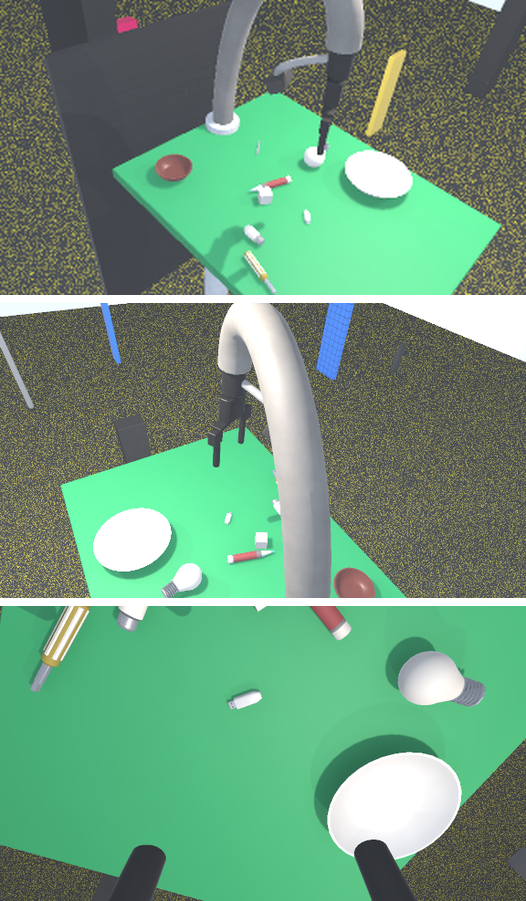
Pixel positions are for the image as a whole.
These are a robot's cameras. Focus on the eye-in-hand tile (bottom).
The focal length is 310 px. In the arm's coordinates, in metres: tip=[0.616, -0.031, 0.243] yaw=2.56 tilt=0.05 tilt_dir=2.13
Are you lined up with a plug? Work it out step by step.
Plug: pixel (245, 700)
Where the gripper would land: (248, 699)
Gap right in the picture ≈ -0.004 m
Gap up in the picture ≈ 0.000 m
Picture right, in the arm's axes = (cos(yaw), sin(yaw)) = (cos(2.56), sin(2.56)) = (-0.836, 0.549)
Picture up, in the arm's axes = (-sin(yaw), cos(yaw)) = (-0.549, -0.836)
Move = gap right × picture right + gap up × picture up = -0.004 × (-0.836, 0.549) + 0.000 × (-0.549, -0.836) = (0.003, -0.002) m
Goal = tip + move = (0.616, -0.031) + (0.003, -0.002) = (0.619, -0.033) m
Length of the move = √(0.003² + (-0.002)²) = 0.004 m
Lined up (within 0.02 m)? 0.004 < 0.02, so yes
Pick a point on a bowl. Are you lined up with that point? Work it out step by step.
Bowl: pixel (395, 803)
Where the gripper would land: (248, 699)
Gap right in the picture ≈ 0.184 m
Gap up in the picture ≈ -0.146 m
Picture right, in the arm's axes = (cos(yaw), sin(yaw)) = (cos(2.56), sin(2.56)) = (-0.836, 0.549)
Picture up, in the arm's axes = (-sin(yaw), cos(yaw)) = (-0.549, -0.836)
Move = gap right × picture right + gap up × picture up = 0.184 × (-0.836, 0.549) + (-0.146) × (-0.549, -0.836) = (-0.074, 0.223) m
Goal = tip + move = (0.616, -0.031) + (-0.074, 0.223) = (0.542, 0.192) m
Length of the move = √((-0.074)² + 0.223²) = 0.235 m
Lined up (within 0.02 m)? 0.235 ≥ 0.02, so no
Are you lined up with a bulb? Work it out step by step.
Bulb: pixel (437, 682)
Where the gripper would land: (248, 699)
Gap right in the picture ≈ 0.170 m
Gap up in the picture ≈ 0.024 m
Picture right, in the arm's axes = (cos(yaw), sin(yaw)) = (cos(2.56), sin(2.56)) = (-0.836, 0.549)
Picture up, in the arm's axes = (-sin(yaw), cos(yaw)) = (-0.549, -0.836)
Move = gap right × picture right + gap up × picture up = 0.170 × (-0.836, 0.549) + 0.024 × (-0.549, -0.836) = (-0.155, 0.073) m
Goal = tip + move = (0.616, -0.031) + (-0.155, 0.073) = (0.461, 0.042) m
Length of the move = √((-0.155)² + 0.073²) = 0.171 m
Lined up (within 0.02 m)? 0.171 ≥ 0.02, so no
